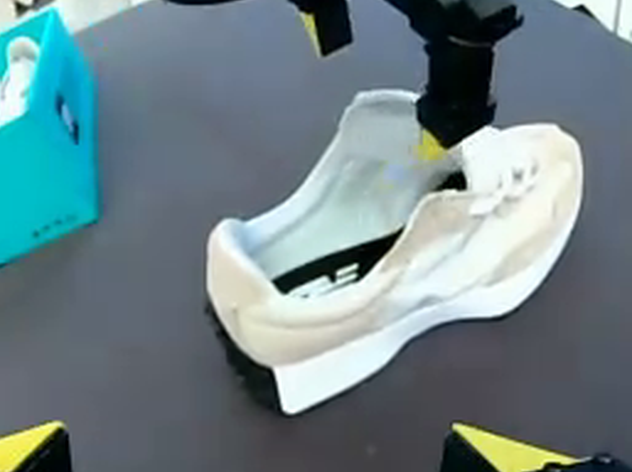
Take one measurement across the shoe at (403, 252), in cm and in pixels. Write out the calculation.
True size ≈ 13.7 cm
Edge pixels: (342, 124), (439, 326)
Size in pixels = √((439 − 342)² + (326 − 124)²) = 224 px
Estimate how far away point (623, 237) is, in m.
0.325
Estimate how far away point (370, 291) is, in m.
0.265
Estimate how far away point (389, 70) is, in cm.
55.0
